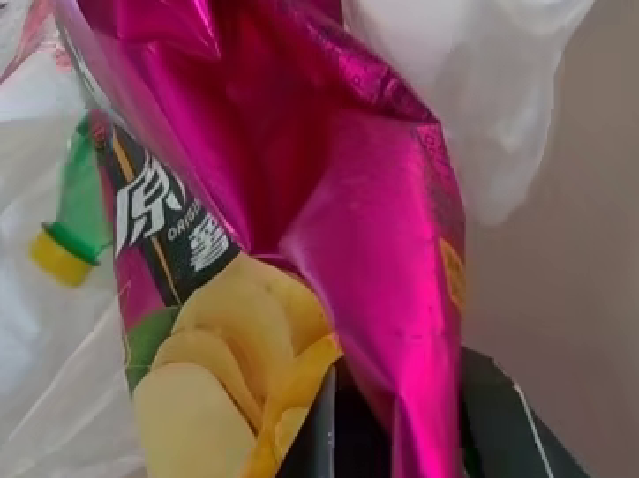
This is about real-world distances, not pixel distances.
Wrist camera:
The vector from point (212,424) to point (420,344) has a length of 55 mm.
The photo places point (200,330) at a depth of 117 mm.
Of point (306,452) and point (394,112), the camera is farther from point (394,112).
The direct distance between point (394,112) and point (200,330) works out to 52 mm.
